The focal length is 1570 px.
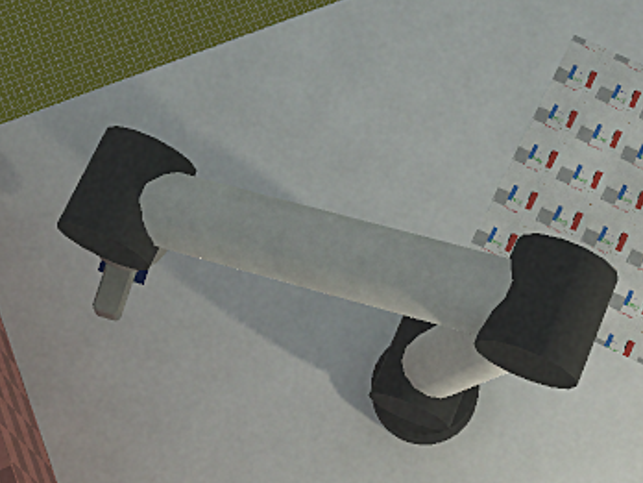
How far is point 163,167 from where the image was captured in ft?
3.982

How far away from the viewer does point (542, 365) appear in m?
1.096

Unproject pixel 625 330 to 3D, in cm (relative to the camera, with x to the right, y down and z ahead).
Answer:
(30.1, 8.8, 154.1)

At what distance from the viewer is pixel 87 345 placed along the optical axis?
1.560 meters

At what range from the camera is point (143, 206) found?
120.3 cm

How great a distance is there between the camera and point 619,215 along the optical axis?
1578 mm

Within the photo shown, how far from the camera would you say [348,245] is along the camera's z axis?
1148mm

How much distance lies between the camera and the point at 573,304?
1.089 metres

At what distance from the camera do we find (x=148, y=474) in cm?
151.8

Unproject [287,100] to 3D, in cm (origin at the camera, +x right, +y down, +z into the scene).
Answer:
(-3.5, -14.6, 163.3)

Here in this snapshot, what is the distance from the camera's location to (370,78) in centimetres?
163.7

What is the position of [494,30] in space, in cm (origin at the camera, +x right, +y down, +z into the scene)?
(18.3, -22.3, 164.8)
